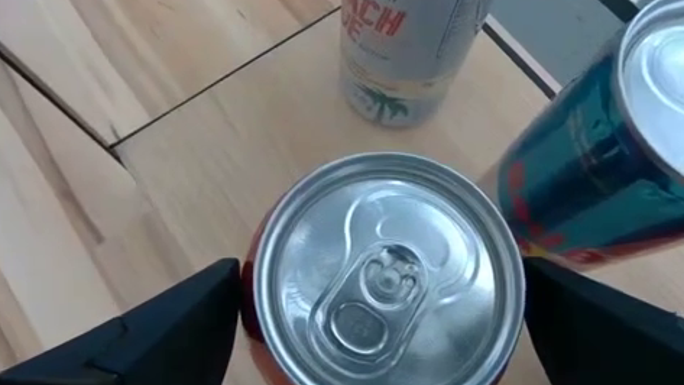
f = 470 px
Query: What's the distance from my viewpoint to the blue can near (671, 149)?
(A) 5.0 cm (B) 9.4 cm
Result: B
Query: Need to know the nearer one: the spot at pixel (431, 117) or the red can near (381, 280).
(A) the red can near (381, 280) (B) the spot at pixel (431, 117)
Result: A
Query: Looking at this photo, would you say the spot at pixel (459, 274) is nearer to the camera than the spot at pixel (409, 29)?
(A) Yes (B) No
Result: A
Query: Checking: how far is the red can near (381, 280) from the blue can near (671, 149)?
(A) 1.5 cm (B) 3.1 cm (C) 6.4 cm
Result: C
